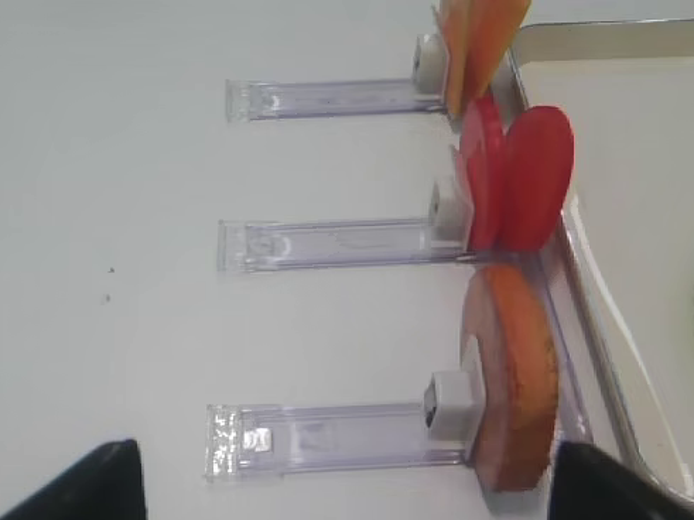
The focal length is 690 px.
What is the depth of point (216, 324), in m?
0.38
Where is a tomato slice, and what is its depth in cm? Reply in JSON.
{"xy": [540, 137], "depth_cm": 36.0}
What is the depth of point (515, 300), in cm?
27.2
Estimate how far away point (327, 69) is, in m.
0.52
